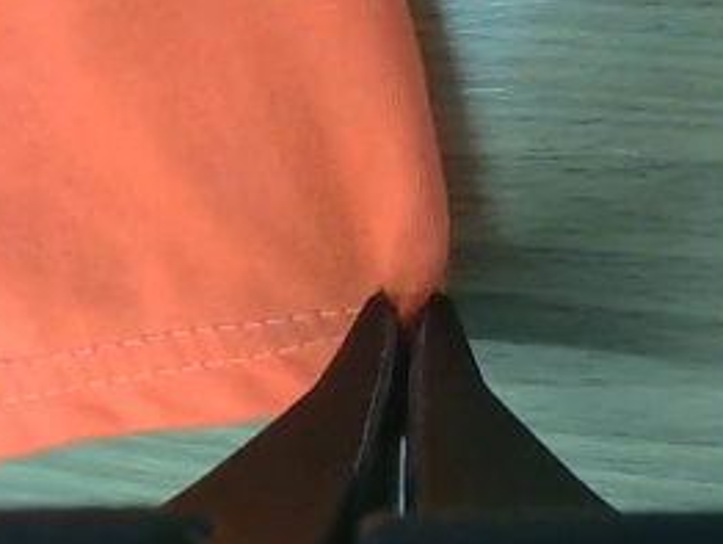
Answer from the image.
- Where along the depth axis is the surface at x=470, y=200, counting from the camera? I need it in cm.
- about 14 centimetres
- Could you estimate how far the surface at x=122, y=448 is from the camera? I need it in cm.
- about 21 centimetres
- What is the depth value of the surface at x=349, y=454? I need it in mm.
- about 93 millimetres
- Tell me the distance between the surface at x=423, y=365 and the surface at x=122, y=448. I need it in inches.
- about 4 inches
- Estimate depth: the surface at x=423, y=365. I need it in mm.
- about 117 millimetres
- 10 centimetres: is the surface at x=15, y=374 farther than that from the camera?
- yes
